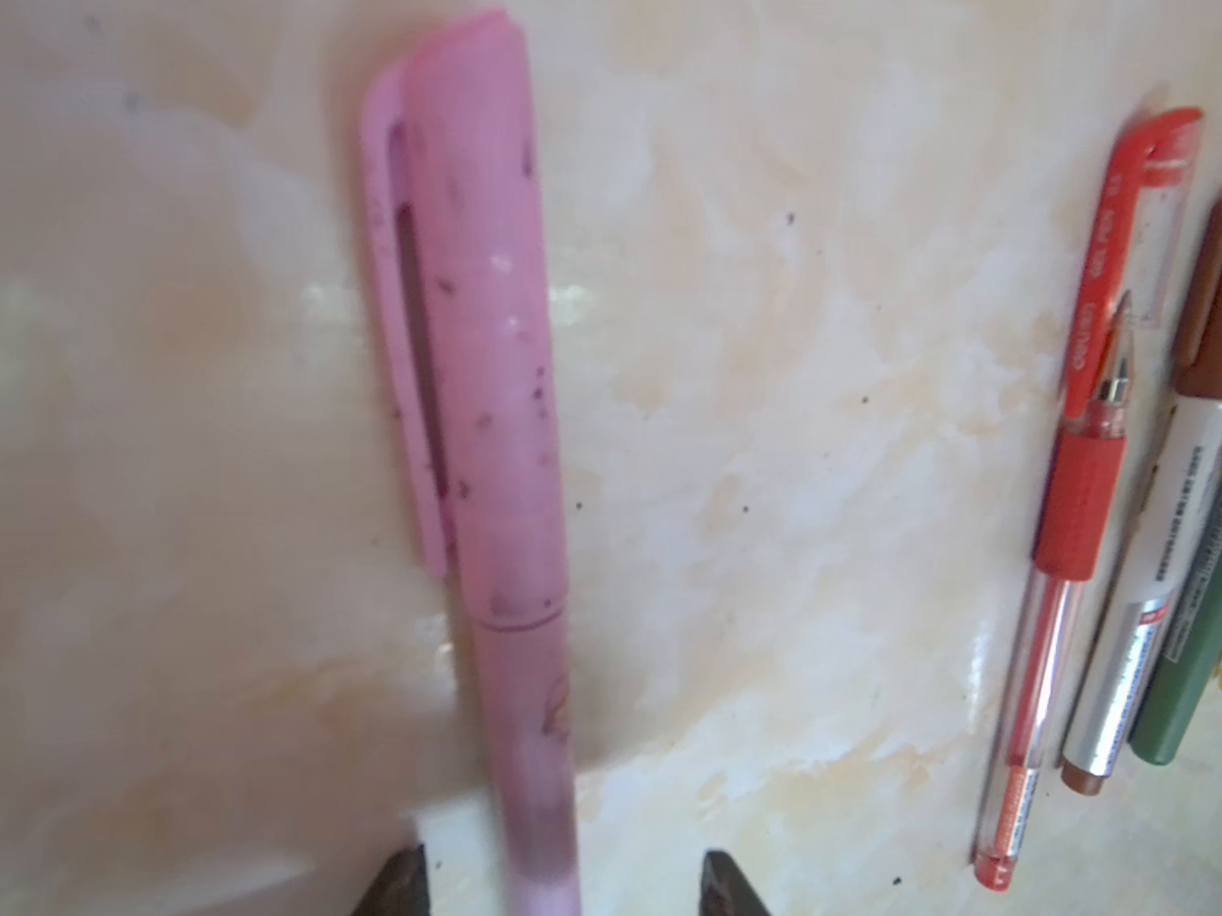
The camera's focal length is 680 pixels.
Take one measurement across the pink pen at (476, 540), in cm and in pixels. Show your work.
Physical size ≈ 1.7 cm
Opposite edges: (421, 545), (564, 533)
Size in the image = √((564 - 421)² + (545 - 533)²) = 144 px
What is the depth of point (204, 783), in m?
0.081
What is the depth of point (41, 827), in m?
0.074
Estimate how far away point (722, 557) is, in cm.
10.8
